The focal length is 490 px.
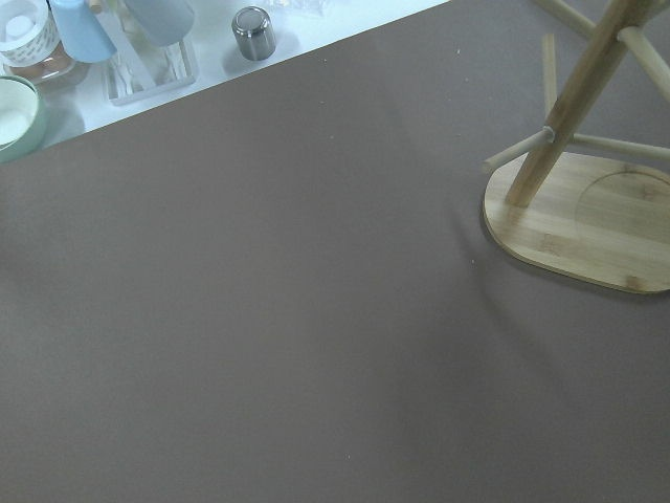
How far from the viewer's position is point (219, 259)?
1.698ft

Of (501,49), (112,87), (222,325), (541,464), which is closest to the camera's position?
(541,464)

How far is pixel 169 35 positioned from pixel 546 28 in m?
0.483

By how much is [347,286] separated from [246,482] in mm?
204

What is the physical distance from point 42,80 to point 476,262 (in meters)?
0.684

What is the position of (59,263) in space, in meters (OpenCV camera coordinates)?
(-0.303, 0.010, 0.533)

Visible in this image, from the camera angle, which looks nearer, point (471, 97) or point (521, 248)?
point (521, 248)

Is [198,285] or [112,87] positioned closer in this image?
[198,285]

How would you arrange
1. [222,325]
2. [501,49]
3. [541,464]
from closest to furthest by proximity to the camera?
[541,464]
[222,325]
[501,49]

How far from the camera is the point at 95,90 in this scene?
734 millimetres

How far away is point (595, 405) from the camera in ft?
1.429

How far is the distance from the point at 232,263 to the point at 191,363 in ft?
0.357

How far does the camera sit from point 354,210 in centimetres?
52.4

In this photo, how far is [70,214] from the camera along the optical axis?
554 millimetres

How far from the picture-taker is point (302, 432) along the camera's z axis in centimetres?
45.0

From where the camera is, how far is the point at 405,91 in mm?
571

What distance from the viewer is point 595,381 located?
442 mm

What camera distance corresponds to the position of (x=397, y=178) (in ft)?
1.748

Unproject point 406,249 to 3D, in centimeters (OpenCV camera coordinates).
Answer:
(7.3, -0.5, 50.3)

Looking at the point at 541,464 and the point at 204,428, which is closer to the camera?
the point at 541,464

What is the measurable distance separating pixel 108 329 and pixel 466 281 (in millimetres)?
368

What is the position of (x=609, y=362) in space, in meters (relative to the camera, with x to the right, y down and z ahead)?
(0.252, 0.099, 0.447)

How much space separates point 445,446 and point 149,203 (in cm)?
40.1
